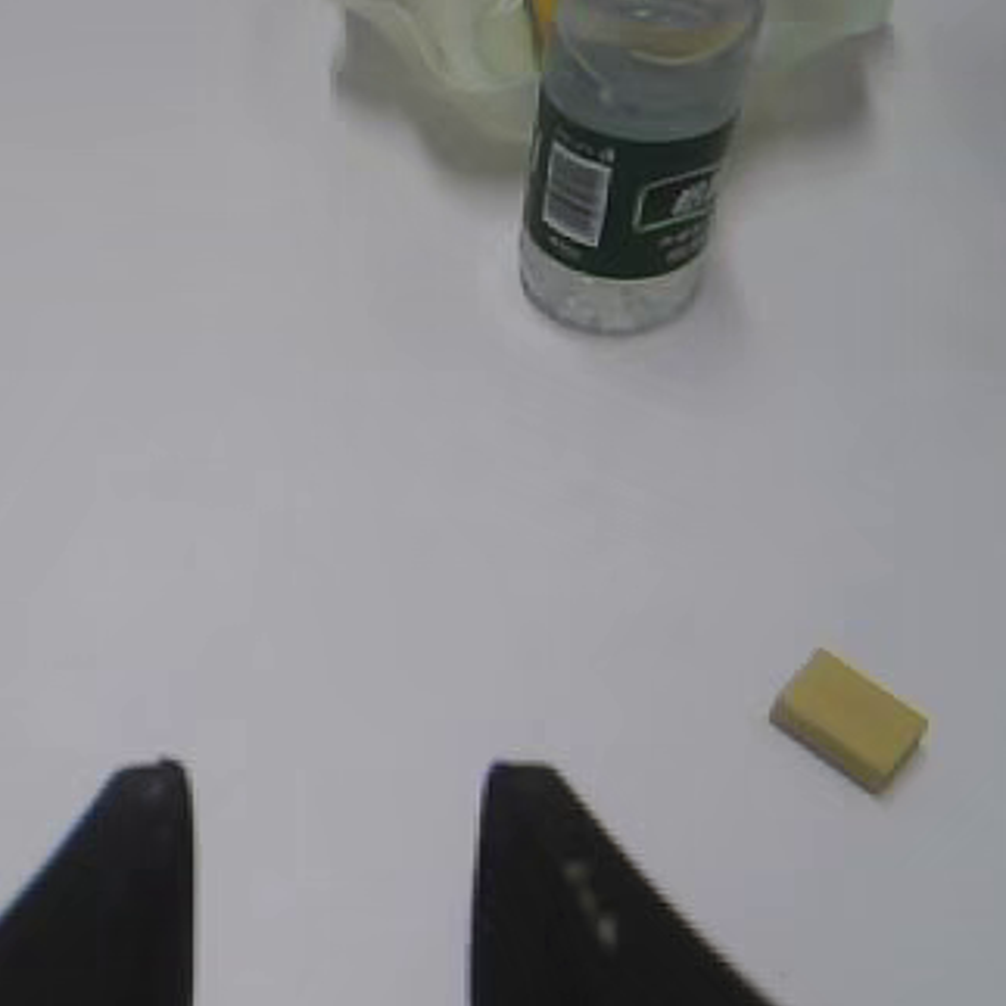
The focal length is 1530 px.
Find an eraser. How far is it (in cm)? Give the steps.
Location: (833, 708)
Endpoints: (823, 756), (872, 684)
Size in the image = sqrt((872 - 823)**2 + (756 - 684)**2) = 87 px
True size ~ 2.3 cm
Distance = focal length * true size / size in the image = 1530 * 2.3 / 87 = 40.4 cm
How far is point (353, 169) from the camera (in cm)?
54.9
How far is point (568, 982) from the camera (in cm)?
8.6
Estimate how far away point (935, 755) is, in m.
0.389
